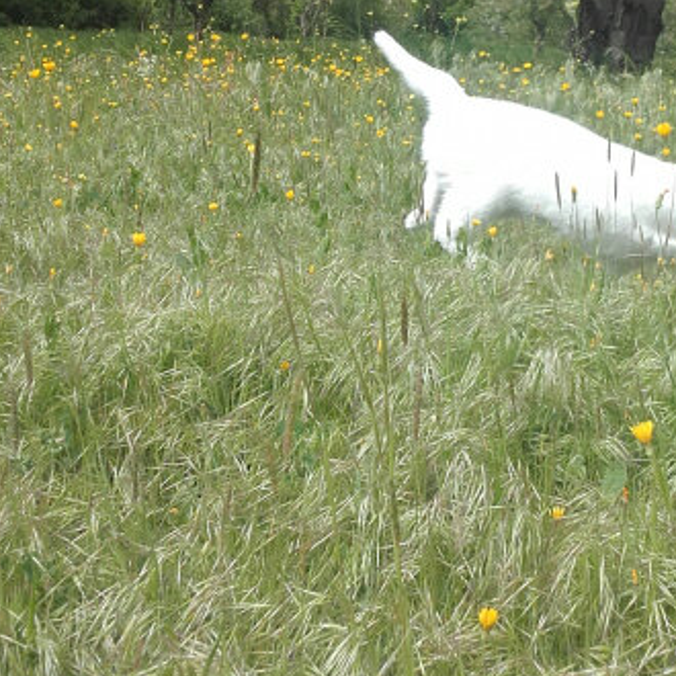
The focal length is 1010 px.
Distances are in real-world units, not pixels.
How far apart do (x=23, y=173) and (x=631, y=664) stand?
433cm

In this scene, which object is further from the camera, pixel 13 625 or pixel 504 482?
pixel 504 482

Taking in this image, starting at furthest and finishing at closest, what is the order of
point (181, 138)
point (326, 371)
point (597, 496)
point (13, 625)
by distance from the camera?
1. point (181, 138)
2. point (326, 371)
3. point (597, 496)
4. point (13, 625)

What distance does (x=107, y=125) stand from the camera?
652 cm

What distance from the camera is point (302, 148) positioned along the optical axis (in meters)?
5.91

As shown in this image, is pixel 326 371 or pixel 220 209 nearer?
pixel 326 371

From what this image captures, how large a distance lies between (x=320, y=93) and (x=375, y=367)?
188 inches

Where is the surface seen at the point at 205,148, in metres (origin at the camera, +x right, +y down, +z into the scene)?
(-0.75, -1.08, 5.70)

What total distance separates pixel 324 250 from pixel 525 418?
1537 mm

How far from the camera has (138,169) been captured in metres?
5.52

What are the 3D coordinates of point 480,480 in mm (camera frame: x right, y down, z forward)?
(364, 359, 2613)

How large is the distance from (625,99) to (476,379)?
14.8ft

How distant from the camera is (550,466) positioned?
2739mm

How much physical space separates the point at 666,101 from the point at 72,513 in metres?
5.71

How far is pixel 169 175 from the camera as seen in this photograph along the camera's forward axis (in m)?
5.47

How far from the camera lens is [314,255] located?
4.11 metres

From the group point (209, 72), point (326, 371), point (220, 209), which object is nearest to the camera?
point (326, 371)

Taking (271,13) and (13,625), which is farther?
(271,13)

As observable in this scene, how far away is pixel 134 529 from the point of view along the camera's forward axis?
7.97 feet

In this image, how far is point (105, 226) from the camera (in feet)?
14.8

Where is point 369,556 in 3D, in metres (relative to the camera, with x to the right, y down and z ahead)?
(0.08, 0.50, 2.40)

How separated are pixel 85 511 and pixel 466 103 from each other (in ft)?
9.37

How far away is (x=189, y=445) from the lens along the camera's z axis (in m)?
2.94
